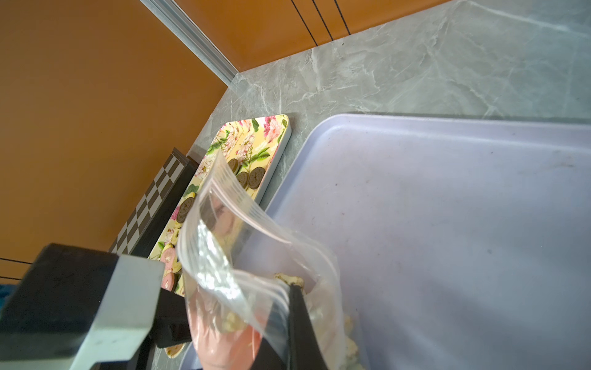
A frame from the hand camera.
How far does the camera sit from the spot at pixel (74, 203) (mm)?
That's 483 millimetres.
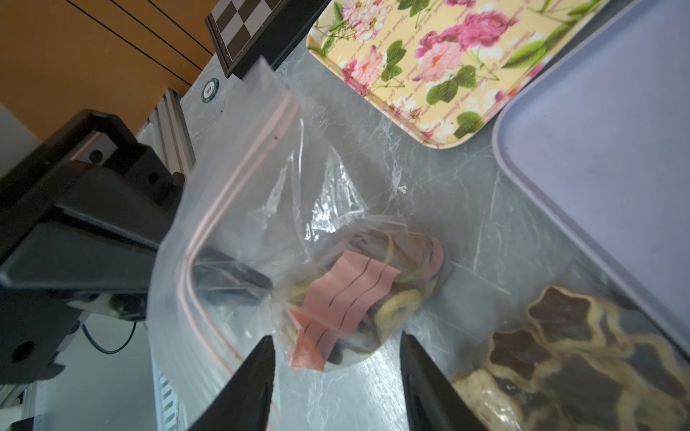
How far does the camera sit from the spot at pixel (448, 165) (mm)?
That's 178 millimetres.
